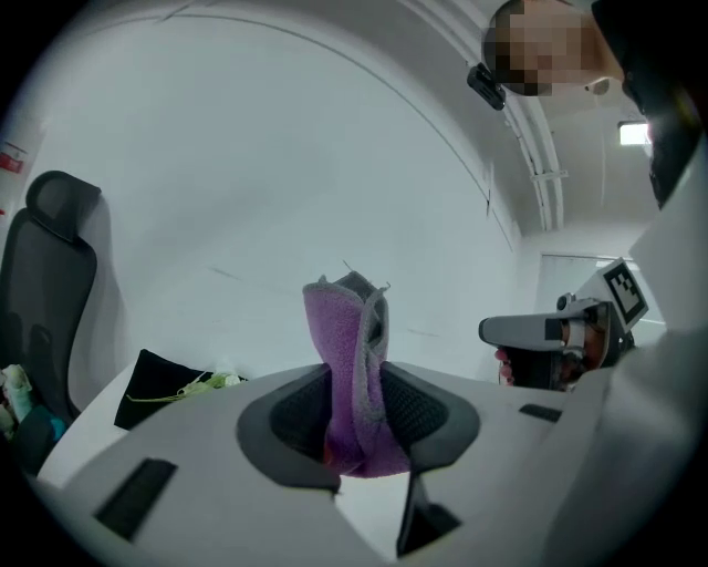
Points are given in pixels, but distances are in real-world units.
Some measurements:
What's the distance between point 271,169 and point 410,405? 57.7 centimetres.
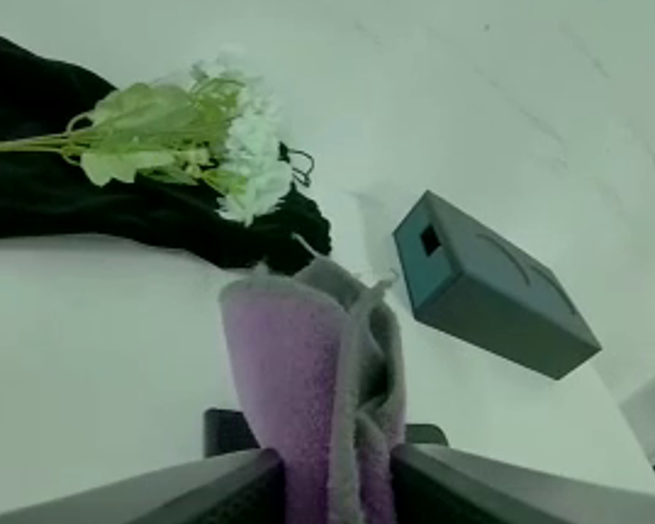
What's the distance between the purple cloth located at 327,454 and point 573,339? 38.4 centimetres.
